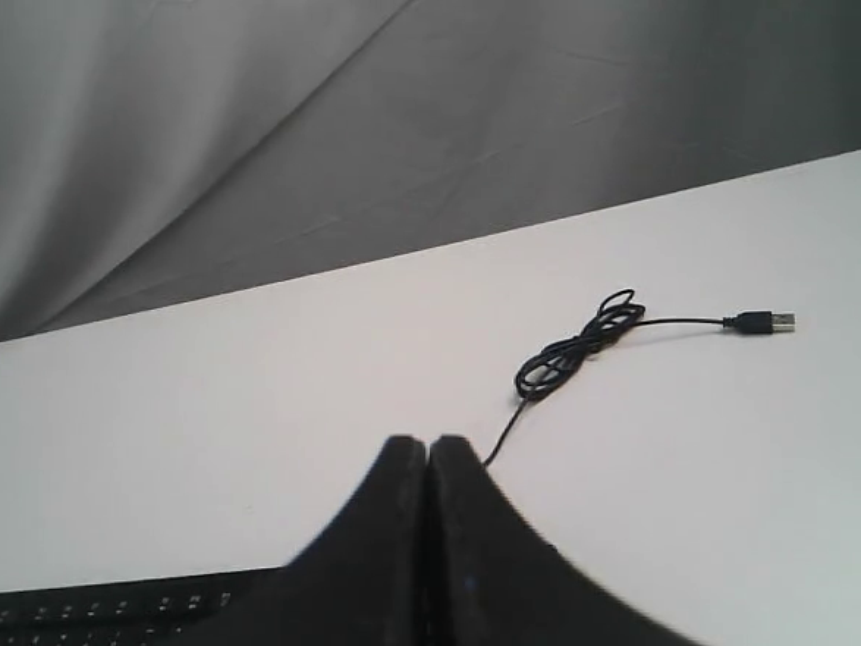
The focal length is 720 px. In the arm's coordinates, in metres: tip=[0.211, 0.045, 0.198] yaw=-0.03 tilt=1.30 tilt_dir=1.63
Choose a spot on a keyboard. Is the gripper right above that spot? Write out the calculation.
Keyboard: pixel (57, 645)
Where the gripper would land: below the image
Error right in the image ≈ -0.267 m
Error up in the image ≈ 0.137 m
Image right, in the arm's axes = (cos(yaw), sin(yaw)) = (cos(-0.03), sin(-0.03)) = (1.000, -0.030)
Image up, in the arm's axes = (-sin(yaw), cos(yaw)) = (0.030, 1.000)
Move = error right · image right + error up · image up = -0.267 · (1.000, -0.030) + 0.137 · (0.030, 1.000) = (-0.263, 0.145) m
New position = tip + move = (0.211, 0.045) + (-0.263, 0.145) = (-0.052, 0.190) m
Length of the move = √((-0.263)² + 0.145²) = 0.300 m
Lined up (within 0.02 m)? 0.300 ≥ 0.02, so no
